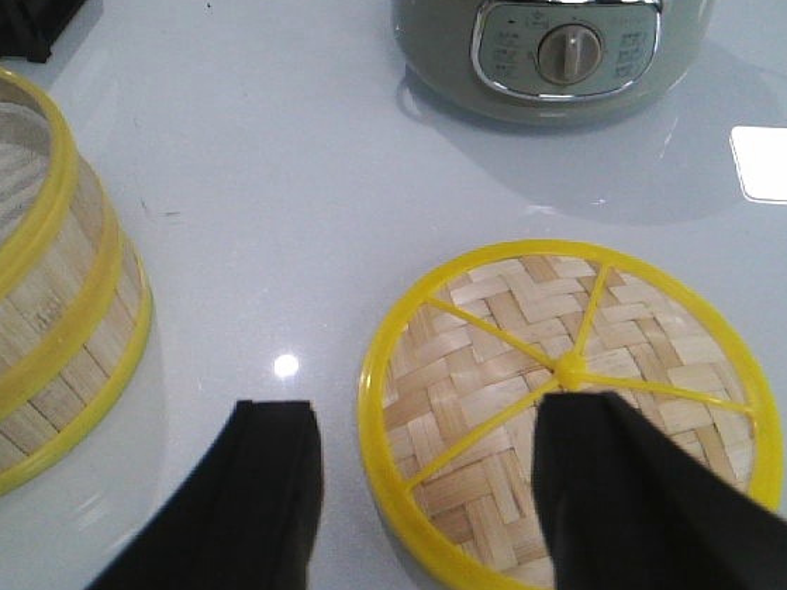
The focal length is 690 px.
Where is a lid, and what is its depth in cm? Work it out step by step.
Location: (521, 321)
Edges: (376, 498), (728, 327)
Span in the image = sqrt((728 - 376)**2 + (498 - 327)**2) = 391 px
True span ~ 21.7 cm
Distance from the camera = focal length * true span / span in the image = 690 * 21.7 / 391 = 38.3 cm
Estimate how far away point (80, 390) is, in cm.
36.5
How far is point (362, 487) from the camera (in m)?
0.359
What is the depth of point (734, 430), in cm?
35.2
